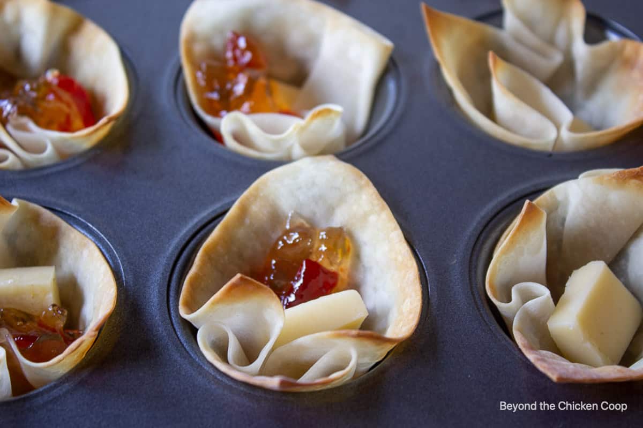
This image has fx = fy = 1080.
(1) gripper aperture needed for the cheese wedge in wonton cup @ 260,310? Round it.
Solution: About 4 centimetres, judging by the image.
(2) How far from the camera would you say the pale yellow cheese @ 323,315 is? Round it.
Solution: 20 centimetres.
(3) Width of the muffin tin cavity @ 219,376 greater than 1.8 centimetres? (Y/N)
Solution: Y
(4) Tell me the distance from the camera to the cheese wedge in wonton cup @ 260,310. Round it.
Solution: It's about 19 centimetres away.
